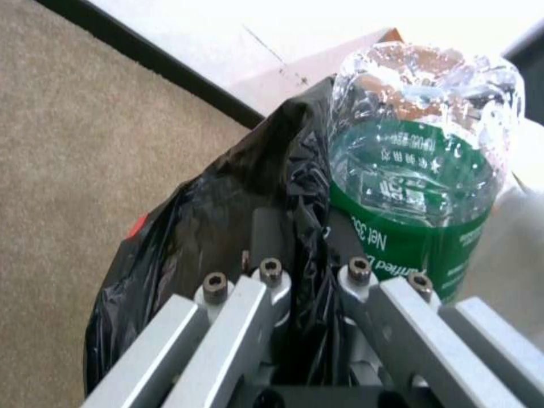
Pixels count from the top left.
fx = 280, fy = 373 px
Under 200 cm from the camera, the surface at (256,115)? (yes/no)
yes
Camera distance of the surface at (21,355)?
36.8 cm
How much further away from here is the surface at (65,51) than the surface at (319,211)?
42.7 cm
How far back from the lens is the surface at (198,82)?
73.7 cm
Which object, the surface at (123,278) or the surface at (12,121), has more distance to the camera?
the surface at (12,121)
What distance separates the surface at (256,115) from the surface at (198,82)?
18.9 cm
